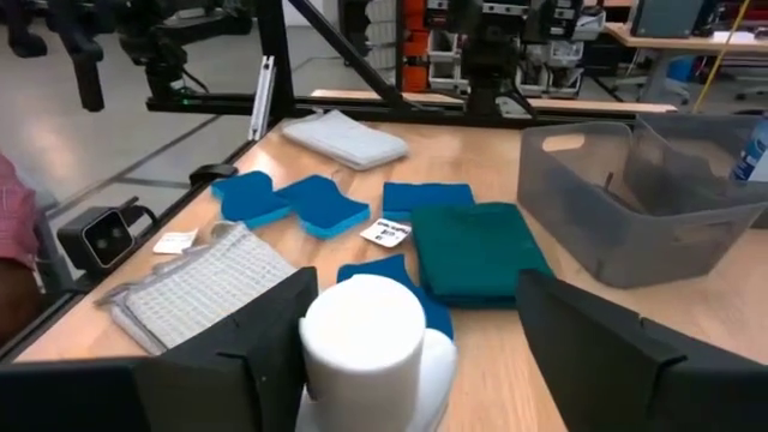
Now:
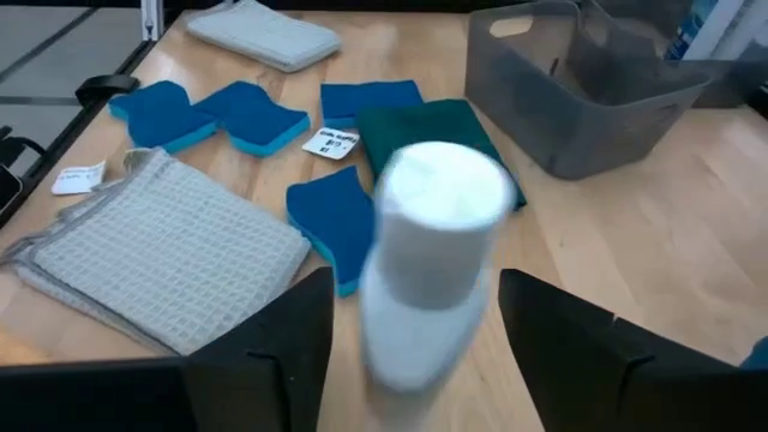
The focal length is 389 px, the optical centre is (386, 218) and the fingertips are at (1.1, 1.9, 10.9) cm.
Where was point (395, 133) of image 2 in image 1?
[443, 229]
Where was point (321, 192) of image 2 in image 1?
[368, 273]
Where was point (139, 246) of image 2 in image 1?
[207, 302]
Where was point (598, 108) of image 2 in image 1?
[643, 218]
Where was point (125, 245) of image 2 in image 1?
[196, 299]
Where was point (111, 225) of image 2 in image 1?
[189, 281]
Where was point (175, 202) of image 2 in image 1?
[244, 268]
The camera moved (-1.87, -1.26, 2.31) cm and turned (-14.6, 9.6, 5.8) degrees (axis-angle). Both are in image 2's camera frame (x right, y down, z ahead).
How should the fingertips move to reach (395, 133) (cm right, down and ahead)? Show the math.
Match in image 1: (443, 229)
Lens distortion: small
Without the rotation = (443, 229) rotated by (14.6, -9.6, -5.8) degrees = (374, 126)
Parallax in x = 374 - 395 = -21 px
Pixels from centre = 374 - 386 = -12 px
Depth = (focal length · move right - pixels from centre · move ahead) / parallax = (389 · (-1.87) - (-12) · 2.31) / (-21) = (-727.43 - (-27.72)) / (-21) = -699.71 / (-21) = 33.3 cm
Right of the camera = (x - centre x) · depth / focal length = (395 - 386) · 33.3 / 389 = 0.8 cm
Down from the camera = (y - centre y) · depth / focal length = (133 - 218) · 33.3 / 389 = -7.3 cm
From the fingertips = (right, down, depth) - fingertips = (0.8, -7.3, 33.3) - (1.1, 1.9, 10.9) = (-0.3, -9.2, 22.4) cm
Between the fingers? no
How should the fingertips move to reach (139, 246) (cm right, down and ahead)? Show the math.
Match in image 1: (207, 302)
Lens distortion: small
Without the rotation = (207, 302) rotated by (14.6, -9.6, -5.8) degrees = (133, 227)
Parallax in y = 227 - 246 = -19 px
Pixels from centre = 227 - 218 = 9 px
Depth = (focal length · move down - pixels from centre · move ahead) / parallax = (389 · (-1.26) - 9 · 2.31) / (-19) = (-490.14 - 20.79) / (-19) = -510.93 / (-19) = 26.9 cm
Right of the camera ≈ -17.3 cm
Down from the camera ≈ 2.0 cm
From the fingertips = (right, down, depth) - fingertips = (-17.3, 2.0, 26.9) - (1.1, 1.9, 10.9) = (-18.4, 0.1, 16.0) cm
Between the fingers? no
